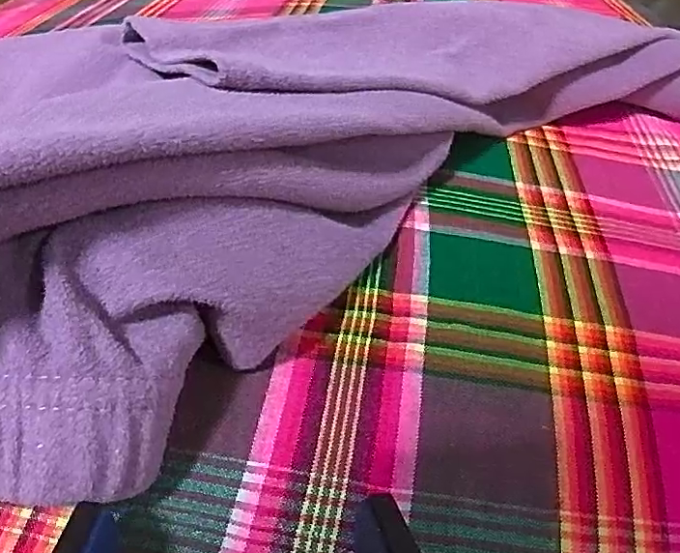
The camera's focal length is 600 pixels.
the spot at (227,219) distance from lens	14.6 cm
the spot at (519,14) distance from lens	27.8 cm
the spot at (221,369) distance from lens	15.8 cm
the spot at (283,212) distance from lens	16.1 cm
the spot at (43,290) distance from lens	12.3 cm
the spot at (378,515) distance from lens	10.3 cm
